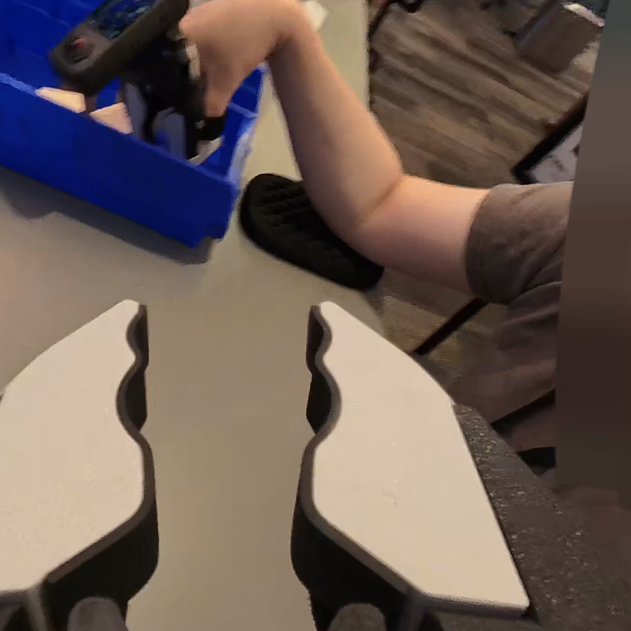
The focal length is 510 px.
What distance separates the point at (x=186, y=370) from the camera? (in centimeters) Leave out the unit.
42.7

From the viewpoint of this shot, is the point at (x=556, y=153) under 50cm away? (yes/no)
No

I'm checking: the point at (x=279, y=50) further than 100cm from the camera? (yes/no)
No

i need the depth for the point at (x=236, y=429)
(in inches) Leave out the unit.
16.6

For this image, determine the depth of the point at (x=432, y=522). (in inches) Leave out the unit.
2.9

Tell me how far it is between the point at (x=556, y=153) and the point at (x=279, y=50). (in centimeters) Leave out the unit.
58.9

